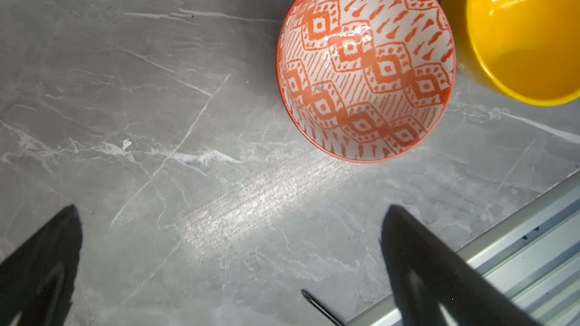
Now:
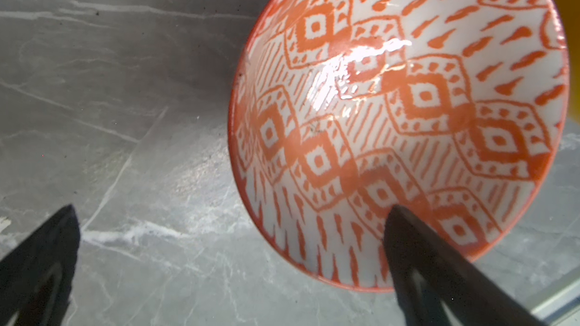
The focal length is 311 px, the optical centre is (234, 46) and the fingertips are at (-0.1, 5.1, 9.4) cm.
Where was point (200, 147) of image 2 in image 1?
[248, 101]
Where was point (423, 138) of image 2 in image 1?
[387, 94]
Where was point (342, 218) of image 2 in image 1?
[337, 134]
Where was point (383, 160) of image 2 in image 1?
[363, 108]
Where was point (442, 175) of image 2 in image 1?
[397, 112]
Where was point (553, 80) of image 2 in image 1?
[447, 47]
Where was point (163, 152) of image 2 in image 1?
[226, 103]
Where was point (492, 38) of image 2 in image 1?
[417, 28]
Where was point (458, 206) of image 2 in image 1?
[405, 125]
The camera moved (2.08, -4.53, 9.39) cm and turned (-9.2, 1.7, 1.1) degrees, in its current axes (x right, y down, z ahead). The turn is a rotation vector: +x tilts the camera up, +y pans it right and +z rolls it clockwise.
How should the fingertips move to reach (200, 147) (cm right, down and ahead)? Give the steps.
In image 1: (248, 101)
Lens distortion: small
With the camera's turn undone = (248, 101) rotated by (9.2, -1.7, -1.1) degrees = (239, 50)
Shift in y = 50 - 147 = -97 px
Pixels from centre = 50 - 46 = 4 px
Depth = (focal length * move down - pixels from centre * move ahead) / shift = (311 * (-4.53) - 4 * 9.39) / (-97) = (-1408.83 - 37.56) / (-97) = -1446.39 / (-97) = 14.9 cm
Right of the camera: about -1.6 cm
Down from the camera: about 4.5 cm
From the fingertips = (right, down, depth) - fingertips = (-1.6, 4.5, 14.9) - (-0.1, 5.1, 9.4) = (-1.5, -0.6, 5.5) cm
Would the fingertips close on that exact spot? no
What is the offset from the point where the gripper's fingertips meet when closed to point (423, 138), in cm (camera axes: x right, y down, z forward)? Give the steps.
In image 1: (387, 94)
Lens distortion: small
With the camera's turn undone = (387, 94) rotated by (9.2, -1.7, -1.1) degrees = (375, 41)
Shift in y = 41 - 138 = -97 px
Pixels from centre = 41 - 46 = -5 px
Depth = (focal length * move down - pixels from centre * move ahead) / shift = (311 * (-4.53) - (-5) * 9.39) / (-97) = (-1408.83 - (-46.95)) / (-97) = -1361.88 / (-97) = 14.0 cm
Right of the camera: about 8.5 cm
Down from the camera: about 3.9 cm
From the fingertips = (right, down, depth) - fingertips = (8.5, 3.9, 14.0) - (-0.1, 5.1, 9.4) = (8.6, -1.2, 4.6) cm
Would the fingertips close on that exact spot? no
